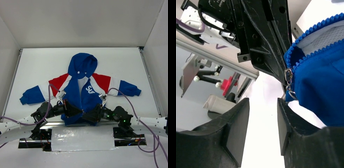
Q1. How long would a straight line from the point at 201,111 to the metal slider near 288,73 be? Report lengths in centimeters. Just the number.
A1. 256.3

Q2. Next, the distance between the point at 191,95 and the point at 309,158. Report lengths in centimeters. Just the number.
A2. 261.4

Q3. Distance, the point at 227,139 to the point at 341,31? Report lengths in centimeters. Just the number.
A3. 11.0

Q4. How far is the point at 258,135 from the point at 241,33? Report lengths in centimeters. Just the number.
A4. 41.6

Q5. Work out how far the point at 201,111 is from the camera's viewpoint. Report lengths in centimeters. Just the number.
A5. 245.7

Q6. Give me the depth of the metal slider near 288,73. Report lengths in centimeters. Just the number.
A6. 12.5

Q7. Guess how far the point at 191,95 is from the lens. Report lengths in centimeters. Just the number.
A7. 241.8

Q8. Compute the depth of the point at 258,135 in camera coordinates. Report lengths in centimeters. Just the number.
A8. 53.1

